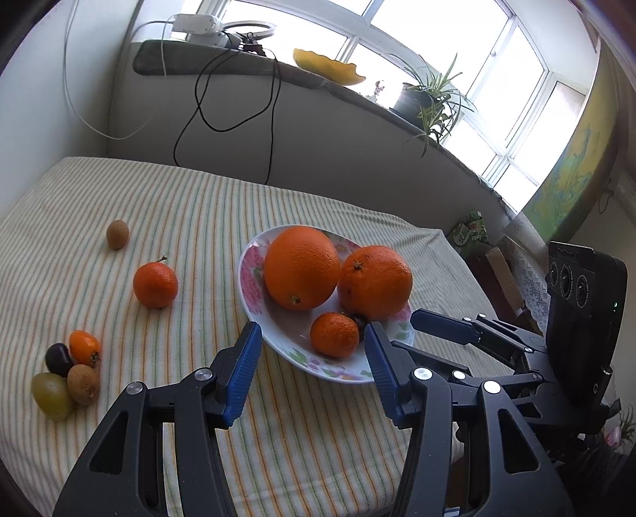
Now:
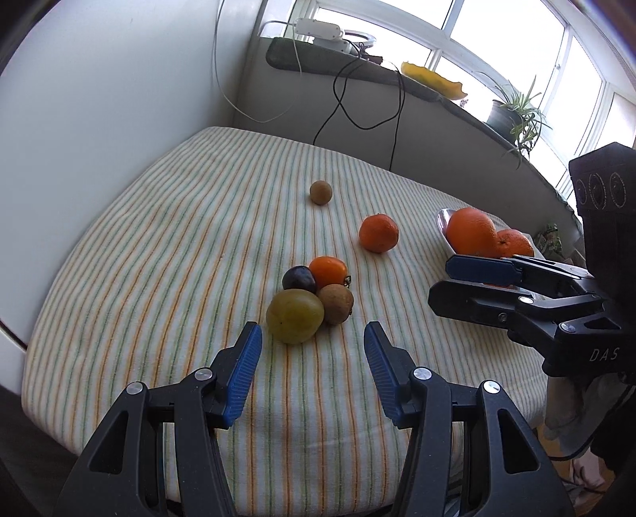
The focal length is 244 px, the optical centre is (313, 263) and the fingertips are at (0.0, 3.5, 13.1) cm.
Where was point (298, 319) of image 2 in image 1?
[47, 402]
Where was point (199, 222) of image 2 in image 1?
[12, 292]
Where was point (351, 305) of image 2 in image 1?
[90, 388]
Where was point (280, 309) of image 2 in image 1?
[35, 391]
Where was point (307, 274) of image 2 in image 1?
[64, 350]
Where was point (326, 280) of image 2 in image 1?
[77, 357]
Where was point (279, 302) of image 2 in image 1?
[34, 384]
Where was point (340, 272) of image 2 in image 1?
[86, 348]
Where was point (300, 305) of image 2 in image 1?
[43, 390]
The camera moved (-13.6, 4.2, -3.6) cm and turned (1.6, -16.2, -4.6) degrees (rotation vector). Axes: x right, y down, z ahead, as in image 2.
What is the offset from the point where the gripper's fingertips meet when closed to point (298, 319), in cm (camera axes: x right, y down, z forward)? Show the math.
Same point in image 1: (47, 402)
Lens distortion: too large to triangulate
Depth ≈ 12.7 cm
Right of the camera = (x - centre x) * depth / focal length = (298 - 313) * 12.7 / 244 = -0.8 cm
Down from the camera = (y - centre y) * depth / focal length = (319 - 263) * 12.7 / 244 = 2.9 cm
Offset = (right, down, depth) - fingertips = (-0.8, 2.9, 12.7) - (0.0, 3.5, 13.1) = (-0.8, -0.6, -0.4) cm
Is that point where the fingertips would close? yes
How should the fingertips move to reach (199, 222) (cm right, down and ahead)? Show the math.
Same point in image 1: (12, 292)
Lens distortion: too large to triangulate
Depth ≈ 18.3 cm
Right of the camera ≈ -9.3 cm
Down from the camera ≈ -3.4 cm
Offset = (right, down, depth) - fingertips = (-9.3, -3.4, 18.3) - (0.0, 3.5, 13.1) = (-9.3, -6.9, 5.2) cm
Is that point where the fingertips would close? no
